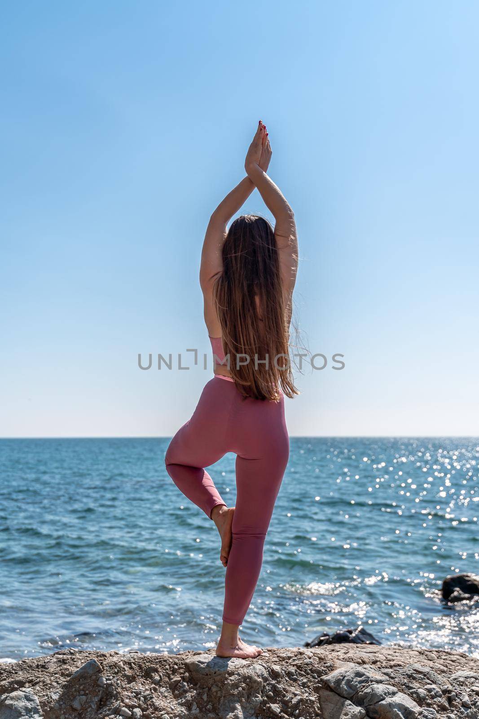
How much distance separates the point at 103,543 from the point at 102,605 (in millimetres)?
4901

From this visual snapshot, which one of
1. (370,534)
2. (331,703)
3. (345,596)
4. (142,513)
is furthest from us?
(142,513)

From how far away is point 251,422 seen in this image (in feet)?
8.54

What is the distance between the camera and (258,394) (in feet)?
8.68

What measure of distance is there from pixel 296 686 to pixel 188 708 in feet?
1.70

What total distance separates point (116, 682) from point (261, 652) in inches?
29.4

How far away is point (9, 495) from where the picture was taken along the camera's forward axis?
2194cm

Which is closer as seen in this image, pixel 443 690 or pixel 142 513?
pixel 443 690

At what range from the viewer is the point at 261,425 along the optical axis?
2.61 m

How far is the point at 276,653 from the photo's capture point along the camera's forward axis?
9.56ft

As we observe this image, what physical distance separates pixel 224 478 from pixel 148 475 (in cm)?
481

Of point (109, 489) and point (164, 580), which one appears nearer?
point (164, 580)

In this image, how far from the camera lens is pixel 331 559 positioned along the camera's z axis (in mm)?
11398

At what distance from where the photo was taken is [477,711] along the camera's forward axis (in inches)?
101

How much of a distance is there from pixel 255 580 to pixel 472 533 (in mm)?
15383

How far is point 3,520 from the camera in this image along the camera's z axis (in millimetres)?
15266

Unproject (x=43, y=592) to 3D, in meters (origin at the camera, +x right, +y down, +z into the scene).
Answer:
(-2.87, 3.41, 8.16)

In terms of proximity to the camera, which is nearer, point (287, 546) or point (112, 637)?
point (112, 637)

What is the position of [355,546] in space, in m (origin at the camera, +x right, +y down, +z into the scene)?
(2.70, 4.34, 12.92)

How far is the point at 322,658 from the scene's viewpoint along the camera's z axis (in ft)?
9.42

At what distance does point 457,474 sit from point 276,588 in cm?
3955

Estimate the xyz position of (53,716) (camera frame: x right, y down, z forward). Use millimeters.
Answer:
(-801, 1532, 2396)

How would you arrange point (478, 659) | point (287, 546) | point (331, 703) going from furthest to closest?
point (287, 546) → point (478, 659) → point (331, 703)
